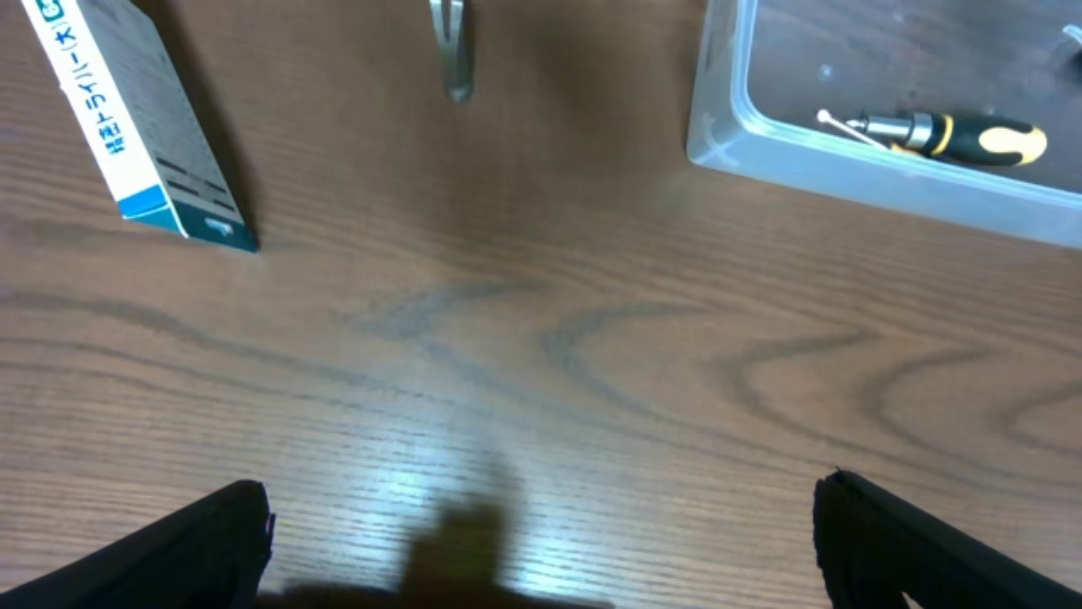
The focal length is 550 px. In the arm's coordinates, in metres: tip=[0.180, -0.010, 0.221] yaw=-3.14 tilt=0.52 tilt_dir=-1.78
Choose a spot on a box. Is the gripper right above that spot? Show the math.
Box: pixel (98, 36)
Spot straight below the gripper: (495, 382)
Gap right in the picture ≈ -0.186 m
Gap up in the picture ≈ 0.161 m
Picture right, in the arm's axes = (cos(yaw), sin(yaw)) = (cos(-3.14), sin(-3.14)) = (-1.000, -0.002)
Picture up, in the arm's axes = (-sin(yaw), cos(yaw)) = (0.002, -1.000)
Move = gap right × picture right + gap up × picture up = -0.186 × (-1.000, -0.002) + 0.161 × (0.002, -1.000) = (0.186, -0.161) m
Target = tip + move = (0.180, -0.010) + (0.186, -0.161) = (0.366, -0.171) m
Length of the move = √(0.186² + (-0.161)²) = 0.246 m
Lined up (within 0.02 m)? 0.246 ≥ 0.02, so no
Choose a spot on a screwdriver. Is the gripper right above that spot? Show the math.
Screwdriver: pixel (978, 141)
Spot straight below the gripper: (495, 382)
Gap right in the picture ≈ 0.299 m
Gap up in the picture ≈ 0.154 m
Picture right, in the arm's axes = (cos(yaw), sin(yaw)) = (cos(-3.14), sin(-3.14)) = (-1.000, -0.002)
Picture up, in the arm's axes = (-sin(yaw), cos(yaw)) = (0.002, -1.000)
Move = gap right × picture right + gap up × picture up = 0.299 × (-1.000, -0.002) + 0.154 × (0.002, -1.000) = (-0.299, -0.155) m
Target = tip + move = (0.180, -0.010) + (-0.299, -0.155) = (-0.119, -0.165) m
Length of the move = √((-0.299)² + (-0.155)²) = 0.337 m
Lined up (within 0.02 m)? 0.337 ≥ 0.02, so no
